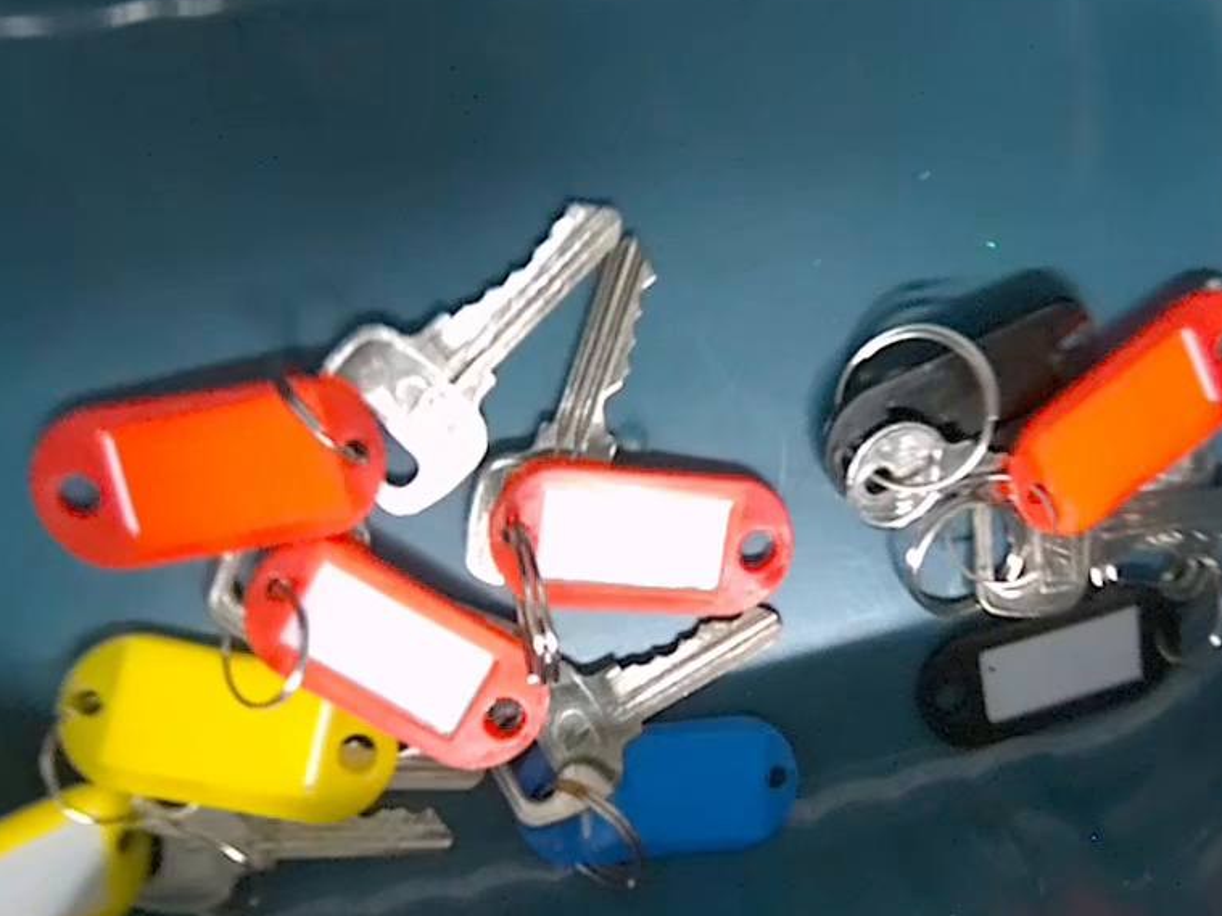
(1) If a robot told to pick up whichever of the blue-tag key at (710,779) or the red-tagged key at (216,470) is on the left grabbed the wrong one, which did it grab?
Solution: The blue-tag key.
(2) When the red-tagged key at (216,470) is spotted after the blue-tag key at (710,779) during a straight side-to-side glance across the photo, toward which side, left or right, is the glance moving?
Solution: Left.
